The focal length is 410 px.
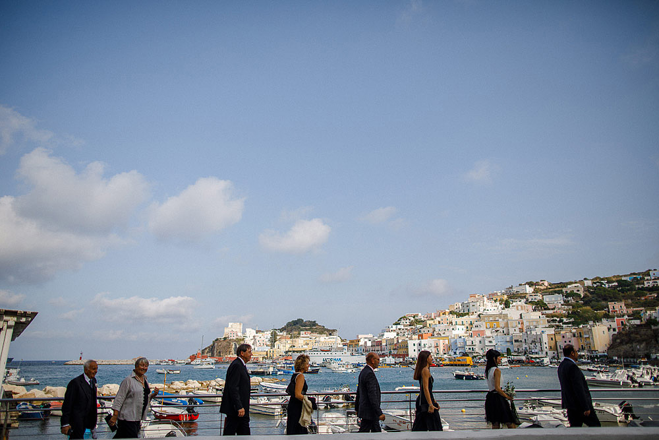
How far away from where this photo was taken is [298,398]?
4809mm

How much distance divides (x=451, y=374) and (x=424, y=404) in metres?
75.3

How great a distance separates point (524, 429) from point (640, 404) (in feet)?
79.2

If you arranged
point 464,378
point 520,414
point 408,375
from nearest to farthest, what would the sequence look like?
point 520,414, point 464,378, point 408,375

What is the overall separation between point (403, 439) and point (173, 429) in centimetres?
961

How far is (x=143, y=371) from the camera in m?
4.91

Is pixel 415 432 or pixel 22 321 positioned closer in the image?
pixel 415 432

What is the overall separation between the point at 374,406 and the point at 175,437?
253 centimetres

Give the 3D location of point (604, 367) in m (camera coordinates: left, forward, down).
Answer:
(-41.36, 61.59, 22.19)

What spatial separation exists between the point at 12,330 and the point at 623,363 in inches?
3193

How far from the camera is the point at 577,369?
4.67 m

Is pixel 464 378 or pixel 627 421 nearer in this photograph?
pixel 627 421

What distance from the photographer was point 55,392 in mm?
25562

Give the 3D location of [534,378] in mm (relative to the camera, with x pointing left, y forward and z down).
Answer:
(-29356, 58781, 22691)

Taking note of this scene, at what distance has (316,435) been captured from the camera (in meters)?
2.91

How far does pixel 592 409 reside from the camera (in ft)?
15.1

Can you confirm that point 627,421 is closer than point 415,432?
No

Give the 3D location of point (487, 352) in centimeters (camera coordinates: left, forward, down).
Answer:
(-198, 512, 166)

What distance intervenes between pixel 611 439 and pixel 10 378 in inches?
2154

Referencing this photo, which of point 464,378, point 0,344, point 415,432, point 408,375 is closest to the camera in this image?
point 415,432

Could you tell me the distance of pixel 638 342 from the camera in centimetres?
6894

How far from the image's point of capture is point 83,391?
4.80 m

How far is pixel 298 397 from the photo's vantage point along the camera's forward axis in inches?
188
